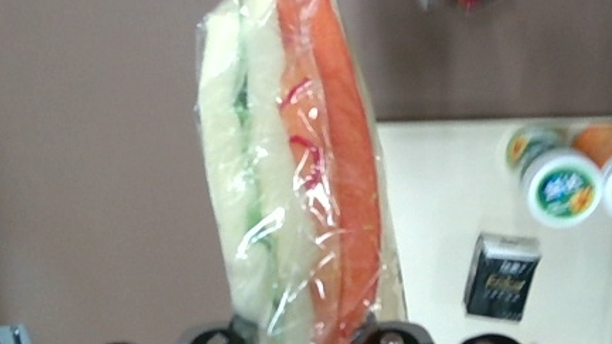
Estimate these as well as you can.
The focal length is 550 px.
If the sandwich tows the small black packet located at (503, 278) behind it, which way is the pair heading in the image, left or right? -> left
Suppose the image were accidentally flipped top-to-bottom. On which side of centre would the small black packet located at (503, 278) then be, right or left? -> right
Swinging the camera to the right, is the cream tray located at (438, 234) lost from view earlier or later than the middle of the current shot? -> later
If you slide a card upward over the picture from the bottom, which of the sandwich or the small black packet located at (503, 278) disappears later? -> the sandwich
